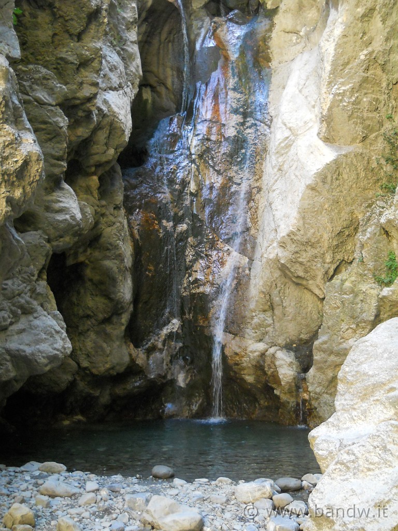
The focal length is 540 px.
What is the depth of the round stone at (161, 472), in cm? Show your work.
Edge pixels: (151, 471), (174, 474)
Actual size ≈ 27.9 cm
Apparent size = sqrt((174 - 151)^2 + (474 - 471)^2) = 23 px
Depth = focal length * actual size / apparent size = 540 * 27.9 / 23 = 655.0 cm
